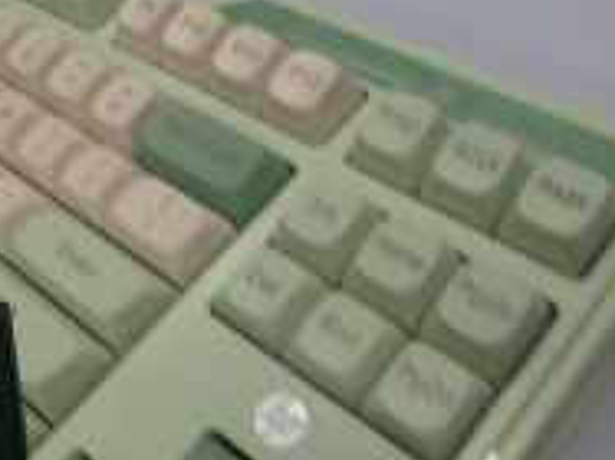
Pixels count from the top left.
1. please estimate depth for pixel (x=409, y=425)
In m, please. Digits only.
0.121
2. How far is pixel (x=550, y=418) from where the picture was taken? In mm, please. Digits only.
125
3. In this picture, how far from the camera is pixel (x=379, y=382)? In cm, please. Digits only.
12.5
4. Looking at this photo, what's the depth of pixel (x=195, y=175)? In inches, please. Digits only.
6.3
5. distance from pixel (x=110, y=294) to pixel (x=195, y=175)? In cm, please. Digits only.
3.2
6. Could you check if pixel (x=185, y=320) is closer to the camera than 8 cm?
No.
